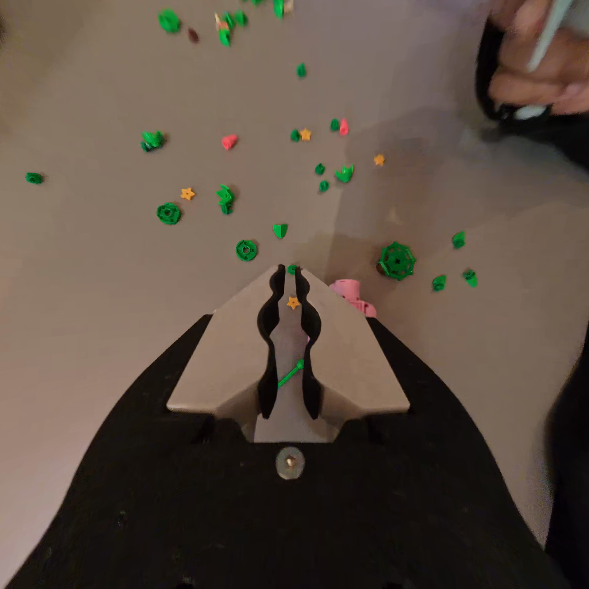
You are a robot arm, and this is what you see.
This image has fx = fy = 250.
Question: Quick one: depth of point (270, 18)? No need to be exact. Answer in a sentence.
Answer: From where the picture was taken, point (270, 18) is about 9 in away.

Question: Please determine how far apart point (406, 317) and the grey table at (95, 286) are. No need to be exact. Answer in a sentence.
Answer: The straight-line distance between point (406, 317) and the grey table at (95, 286) is 9 in.

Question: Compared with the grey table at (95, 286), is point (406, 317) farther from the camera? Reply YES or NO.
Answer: YES

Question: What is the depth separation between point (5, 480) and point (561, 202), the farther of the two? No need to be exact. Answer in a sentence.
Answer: Compared with point (5, 480), point (561, 202) is farther from the lens by 3 in.

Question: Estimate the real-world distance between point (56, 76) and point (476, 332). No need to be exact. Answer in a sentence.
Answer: The straight-line distance between point (56, 76) and point (476, 332) is 15 in.

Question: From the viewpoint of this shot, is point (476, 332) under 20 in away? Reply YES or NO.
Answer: YES

